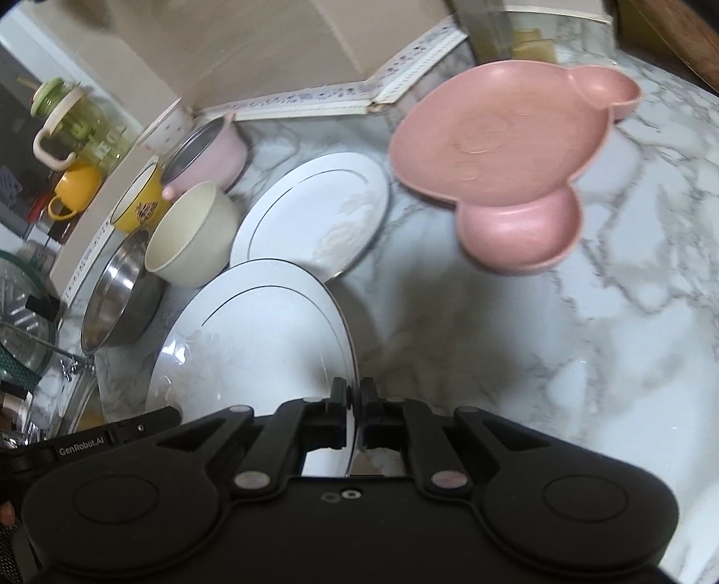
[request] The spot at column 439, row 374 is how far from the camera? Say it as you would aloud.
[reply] Seventeen centimetres
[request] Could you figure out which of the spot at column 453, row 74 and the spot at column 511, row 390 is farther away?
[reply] The spot at column 453, row 74
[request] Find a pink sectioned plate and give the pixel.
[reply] column 499, row 152
